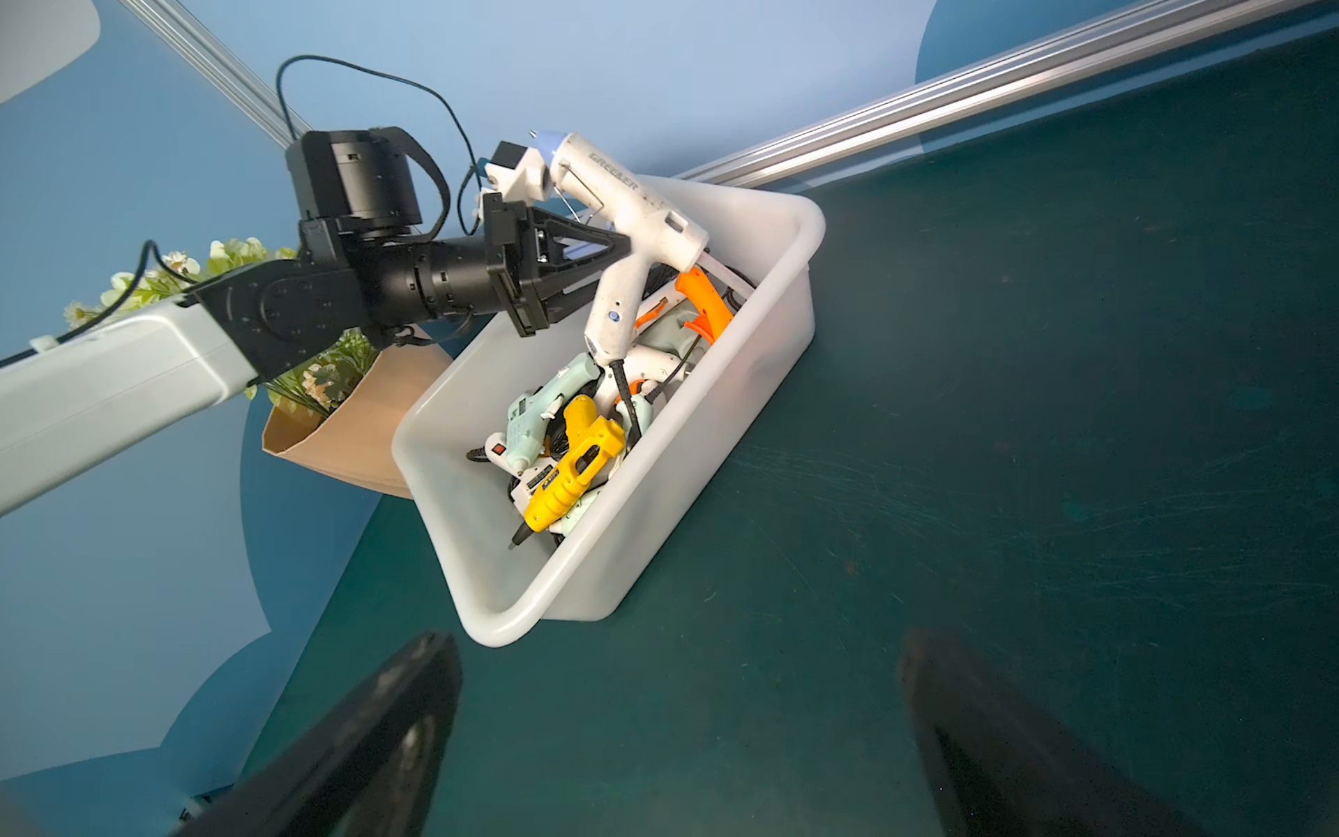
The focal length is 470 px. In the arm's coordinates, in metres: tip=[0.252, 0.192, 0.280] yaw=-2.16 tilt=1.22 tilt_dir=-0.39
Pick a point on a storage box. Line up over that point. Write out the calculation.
Storage box: pixel (639, 495)
Spot straight below the gripper: (889, 768)
Offset right in the image ≈ -0.120 m
Offset up in the image ≈ 0.151 m
Image right, in the arm's axes = (cos(yaw), sin(yaw)) = (cos(-2.16), sin(-2.16)) = (-0.556, -0.831)
Image up, in the arm's axes = (-sin(yaw), cos(yaw)) = (0.831, -0.556)
Move = offset right × image right + offset up × image up = -0.120 × (-0.556, -0.831) + 0.151 × (0.831, -0.556) = (0.192, 0.016) m
Target = tip + move = (0.252, 0.192) + (0.192, 0.016) = (0.444, 0.208) m
Length of the move = √(0.192² + 0.016²) = 0.193 m
Already lined up (within 0.02 m)? 0.193 ≥ 0.02, so no
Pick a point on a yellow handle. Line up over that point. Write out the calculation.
Yellow handle: pixel (593, 434)
Spot straight below the gripper: (889, 768)
Offset right in the image ≈ -0.173 m
Offset up in the image ≈ 0.223 m
Image right, in the arm's axes = (cos(yaw), sin(yaw)) = (cos(-2.16), sin(-2.16)) = (-0.556, -0.831)
Image up, in the arm's axes = (-sin(yaw), cos(yaw)) = (0.831, -0.556)
Move = offset right × image right + offset up × image up = -0.173 × (-0.556, -0.831) + 0.223 × (0.831, -0.556) = (0.282, 0.020) m
Target = tip + move = (0.252, 0.192) + (0.282, 0.020) = (0.534, 0.212) m
Length of the move = √(0.282² + 0.020²) = 0.283 m
Already lined up (within 0.02 m)? 0.283 ≥ 0.02, so no
